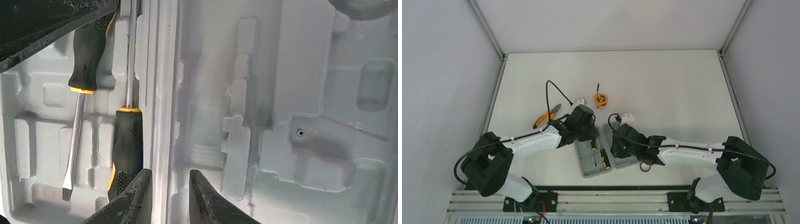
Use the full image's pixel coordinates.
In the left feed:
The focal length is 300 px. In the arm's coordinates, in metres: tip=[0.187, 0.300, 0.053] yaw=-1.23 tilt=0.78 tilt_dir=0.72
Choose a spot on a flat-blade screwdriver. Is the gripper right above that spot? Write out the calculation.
Flat-blade screwdriver: at (76, 137)
Spot straight below the gripper: (191, 157)
Error right in the picture ≈ -0.076 m
Error up in the picture ≈ 0.010 m
Picture right, in the arm's axes = (cos(yaw), sin(yaw)) = (cos(-1.23), sin(-1.23)) = (0.334, -0.942)
Picture up, in the arm's axes = (-sin(yaw), cos(yaw)) = (0.942, 0.334)
Move = error right × picture right + error up × picture up = -0.076 × (0.334, -0.942) + 0.010 × (0.942, 0.334) = (-0.016, 0.075) m
Target = tip + move = (0.187, 0.300) + (-0.016, 0.075) = (0.171, 0.375) m
Distance to move = √((-0.016)² + 0.075²) = 0.077 m
Lined up (within 0.02 m)? 0.077 ≥ 0.02, so no
